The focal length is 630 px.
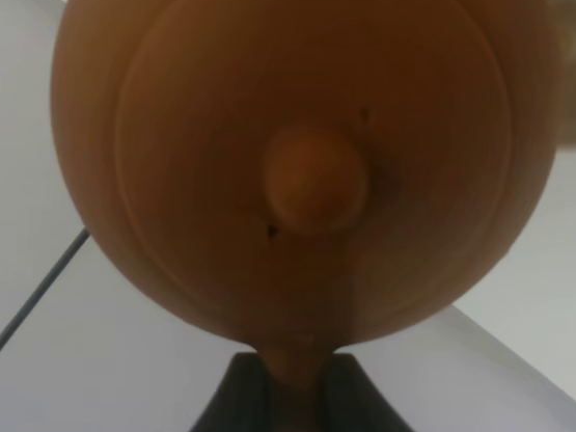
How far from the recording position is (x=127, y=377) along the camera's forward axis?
1.056ft

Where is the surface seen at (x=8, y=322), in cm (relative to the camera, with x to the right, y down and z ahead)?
(-13.0, 4.9, 29.6)

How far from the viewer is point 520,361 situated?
0.356 m

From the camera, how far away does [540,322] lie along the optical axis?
0.320m

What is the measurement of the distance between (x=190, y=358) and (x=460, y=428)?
0.155 meters

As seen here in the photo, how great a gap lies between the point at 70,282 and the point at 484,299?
0.675ft

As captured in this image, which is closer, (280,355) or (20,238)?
(280,355)

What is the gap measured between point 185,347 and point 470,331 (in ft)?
0.506

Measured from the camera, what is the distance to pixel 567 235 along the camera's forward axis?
269 millimetres

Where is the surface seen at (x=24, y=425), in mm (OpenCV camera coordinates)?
(-125, 99, 302)

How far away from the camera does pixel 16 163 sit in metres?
0.296

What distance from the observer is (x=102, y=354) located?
12.43 inches

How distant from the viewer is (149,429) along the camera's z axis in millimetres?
329

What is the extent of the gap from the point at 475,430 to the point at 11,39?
0.314 metres

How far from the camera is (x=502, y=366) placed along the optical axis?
0.359 metres

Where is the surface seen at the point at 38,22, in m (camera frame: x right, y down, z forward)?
(-0.116, -0.090, 0.294)

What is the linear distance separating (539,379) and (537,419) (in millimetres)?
26

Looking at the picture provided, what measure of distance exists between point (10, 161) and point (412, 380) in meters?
0.234

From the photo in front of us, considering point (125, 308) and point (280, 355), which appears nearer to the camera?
point (280, 355)

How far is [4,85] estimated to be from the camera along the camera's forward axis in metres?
0.291
